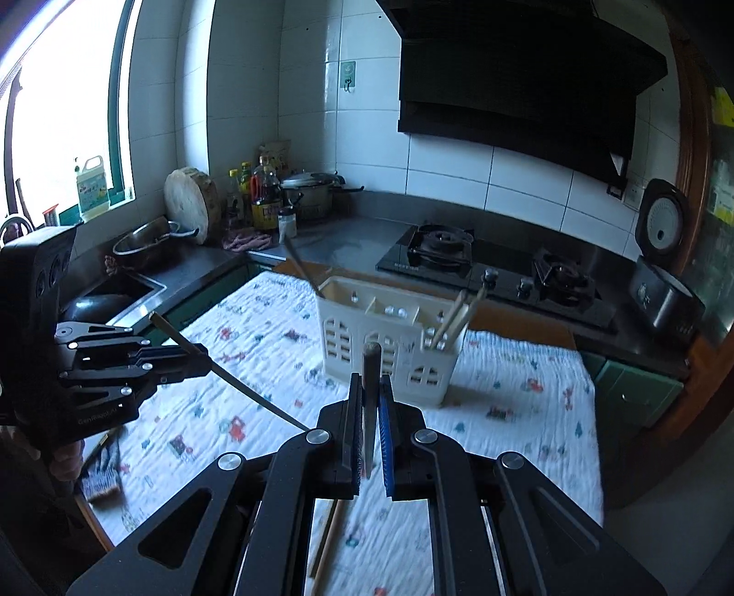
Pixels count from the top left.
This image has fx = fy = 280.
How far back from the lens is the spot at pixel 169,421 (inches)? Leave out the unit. 12.7
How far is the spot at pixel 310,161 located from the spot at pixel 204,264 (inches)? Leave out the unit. 27.8
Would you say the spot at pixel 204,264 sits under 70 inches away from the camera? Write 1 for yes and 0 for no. 1
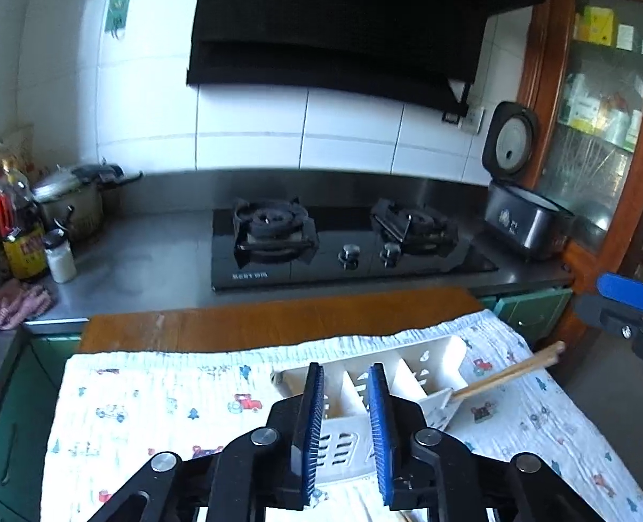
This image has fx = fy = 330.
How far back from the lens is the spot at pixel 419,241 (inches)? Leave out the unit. 35.1
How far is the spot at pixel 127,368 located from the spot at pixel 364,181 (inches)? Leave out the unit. 35.7
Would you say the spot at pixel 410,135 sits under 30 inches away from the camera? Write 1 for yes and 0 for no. 0
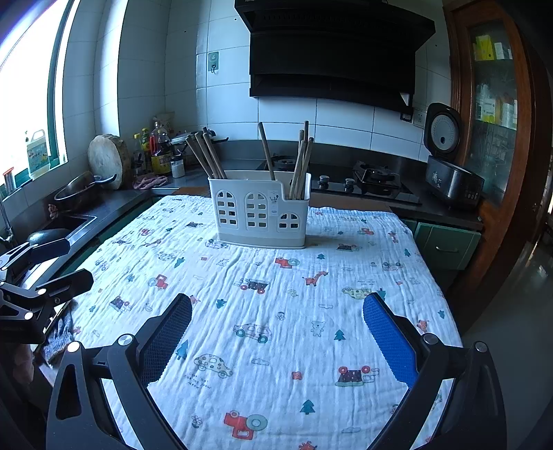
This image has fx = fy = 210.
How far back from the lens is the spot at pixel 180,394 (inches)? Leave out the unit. 7.0
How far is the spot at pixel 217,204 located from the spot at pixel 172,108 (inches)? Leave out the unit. 46.5
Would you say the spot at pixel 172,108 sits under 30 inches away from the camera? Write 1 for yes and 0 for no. 0
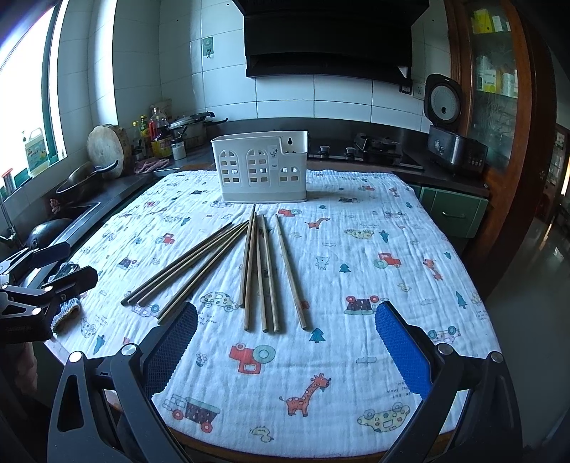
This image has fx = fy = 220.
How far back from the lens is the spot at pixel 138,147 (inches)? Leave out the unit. 33.0
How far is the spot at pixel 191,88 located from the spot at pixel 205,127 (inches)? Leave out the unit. 12.8
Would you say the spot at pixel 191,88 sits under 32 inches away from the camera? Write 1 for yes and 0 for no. 0
